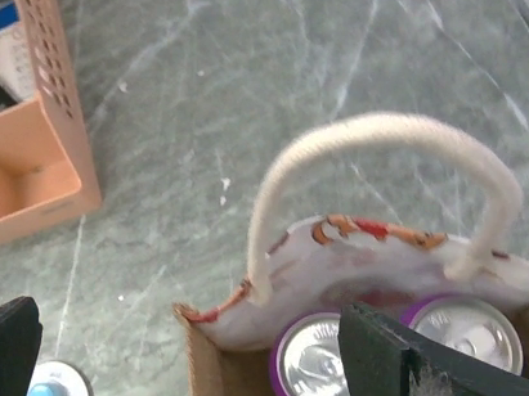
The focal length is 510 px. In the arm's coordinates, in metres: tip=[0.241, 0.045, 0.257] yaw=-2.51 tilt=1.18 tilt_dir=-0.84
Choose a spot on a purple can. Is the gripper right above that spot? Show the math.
Purple can: at (308, 378)
Spot straight below the gripper: (266, 350)
Offset right in the image: about 0.023 m
Offset up in the image: about -0.016 m
Image right, in the arm's axes = (cos(yaw), sin(yaw)) = (cos(-2.51), sin(-2.51)) = (-0.807, -0.590)
Image up, in the arm's axes = (-sin(yaw), cos(yaw)) = (0.590, -0.807)
Move = offset right * image right + offset up * image up = 0.023 * (-0.807, -0.590) + (-0.016) * (0.590, -0.807) = (-0.028, -0.001) m
Target = tip + move = (0.241, 0.045) + (-0.028, -0.001) = (0.213, 0.044) m
Distance to move = sqrt((-0.028)^2 + (-0.001)^2) = 0.028 m
Lined up (within 0.02 m)? 0.028 >= 0.02, so no
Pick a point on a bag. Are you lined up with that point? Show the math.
Bag: at (334, 260)
Spot straight below the gripper: (266, 350)
Offset right in the image: about 0.040 m
Offset up in the image: about 0.051 m
Image right, in the arm's axes = (cos(yaw), sin(yaw)) = (cos(-2.51), sin(-2.51)) = (-0.807, -0.590)
Image up, in the arm's axes = (-sin(yaw), cos(yaw)) = (0.590, -0.807)
Move = offset right * image right + offset up * image up = 0.040 * (-0.807, -0.590) + 0.051 * (0.590, -0.807) = (-0.002, -0.065) m
Target = tip + move = (0.241, 0.045) + (-0.002, -0.065) = (0.239, -0.020) m
Distance to move = sqrt((-0.002)^2 + (-0.065)^2) = 0.065 m
Lined up (within 0.02 m)? 0.065 >= 0.02, so no
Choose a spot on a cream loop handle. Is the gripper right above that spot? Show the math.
Cream loop handle: at (380, 130)
Spot straight below the gripper: (266, 350)
Offset right in the image: about 0.057 m
Offset up in the image: about 0.052 m
Image right, in the arm's axes = (cos(yaw), sin(yaw)) = (cos(-2.51), sin(-2.51)) = (-0.807, -0.590)
Image up, in the arm's axes = (-sin(yaw), cos(yaw)) = (0.590, -0.807)
Move = offset right * image right + offset up * image up = 0.057 * (-0.807, -0.590) + 0.052 * (0.590, -0.807) = (-0.015, -0.076) m
Target = tip + move = (0.241, 0.045) + (-0.015, -0.076) = (0.226, -0.031) m
Distance to move = sqrt((-0.015)^2 + (-0.076)^2) = 0.077 m
Lined up (within 0.02 m)? 0.077 >= 0.02, so no
